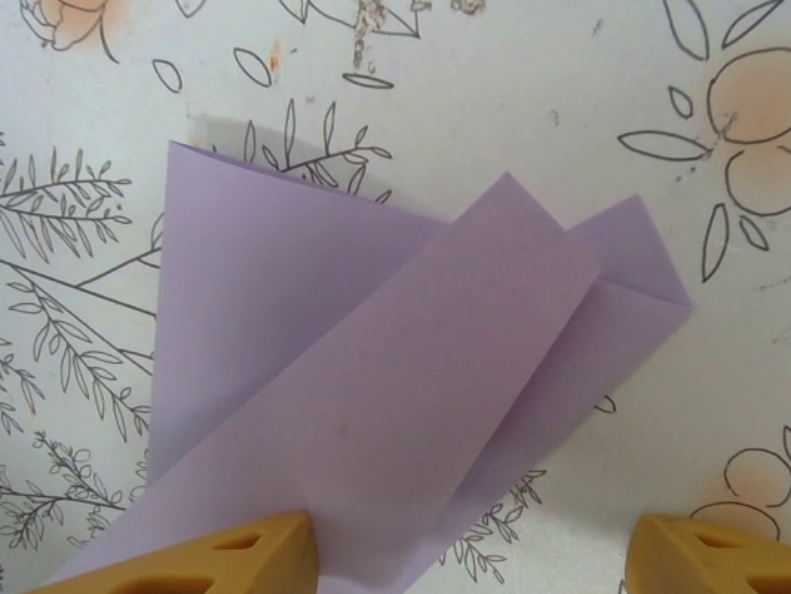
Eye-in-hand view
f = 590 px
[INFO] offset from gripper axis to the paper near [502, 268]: Right by 3 millimeters, up by 44 millimeters.
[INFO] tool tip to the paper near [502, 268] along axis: 6 millimeters.
